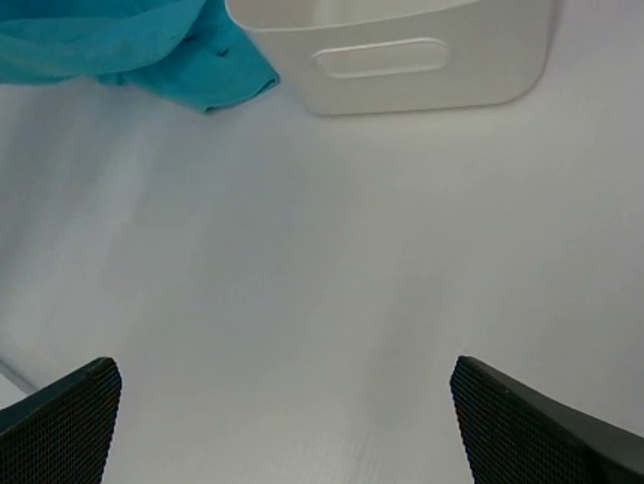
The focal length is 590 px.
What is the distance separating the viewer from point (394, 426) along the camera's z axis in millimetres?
361

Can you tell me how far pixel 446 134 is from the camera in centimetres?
43.0

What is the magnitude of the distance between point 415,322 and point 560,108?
17.2cm

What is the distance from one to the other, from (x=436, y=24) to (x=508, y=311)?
0.173m

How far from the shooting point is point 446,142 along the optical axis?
428 millimetres

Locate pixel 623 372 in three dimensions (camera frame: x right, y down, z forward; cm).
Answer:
(16.8, 7.3, 33.0)

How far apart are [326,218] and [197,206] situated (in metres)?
0.119

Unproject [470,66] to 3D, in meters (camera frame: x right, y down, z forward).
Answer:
(0.091, -0.107, 0.379)

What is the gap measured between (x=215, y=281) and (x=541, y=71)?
0.274 meters

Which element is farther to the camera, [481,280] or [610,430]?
[481,280]

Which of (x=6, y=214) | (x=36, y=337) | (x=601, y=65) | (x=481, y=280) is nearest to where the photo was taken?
(x=481, y=280)

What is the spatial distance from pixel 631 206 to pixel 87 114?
49.0 cm

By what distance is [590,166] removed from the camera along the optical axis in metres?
0.384

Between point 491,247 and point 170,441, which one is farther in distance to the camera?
point 170,441

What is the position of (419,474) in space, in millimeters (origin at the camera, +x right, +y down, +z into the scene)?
(59, 139, 345)

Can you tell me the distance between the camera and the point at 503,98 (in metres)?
0.411

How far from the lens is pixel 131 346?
459 mm

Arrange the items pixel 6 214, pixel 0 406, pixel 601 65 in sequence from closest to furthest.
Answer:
pixel 601 65 → pixel 0 406 → pixel 6 214

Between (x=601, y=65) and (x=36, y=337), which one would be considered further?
(x=36, y=337)

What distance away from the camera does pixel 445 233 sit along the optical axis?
0.401m

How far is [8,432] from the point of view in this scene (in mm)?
90

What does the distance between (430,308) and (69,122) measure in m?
0.425

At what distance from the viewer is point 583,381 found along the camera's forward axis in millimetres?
335
